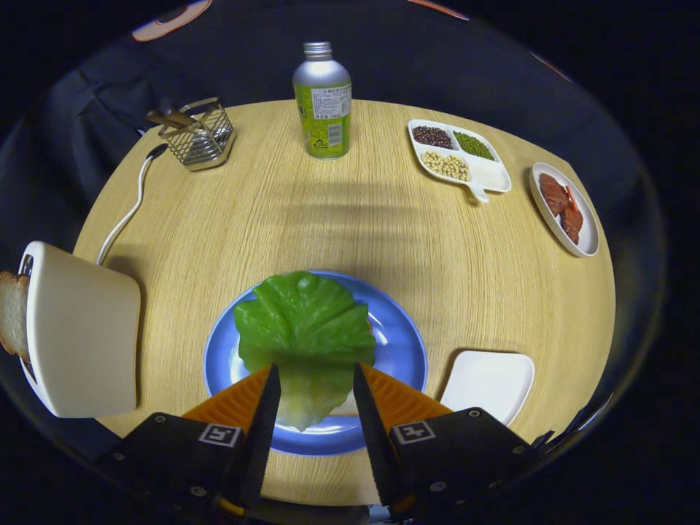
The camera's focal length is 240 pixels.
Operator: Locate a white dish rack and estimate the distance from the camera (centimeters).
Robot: White dish rack not found
Operator: Identify whichever of pixel column 275, row 295 and pixel column 271, row 168 lies farther from the camera.
Robot: Pixel column 271, row 168
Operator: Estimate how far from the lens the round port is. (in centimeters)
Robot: Not found
Operator: Next: pixel column 425, row 175 or pixel column 351, row 403, which is closer to the camera?
Robot: Pixel column 351, row 403
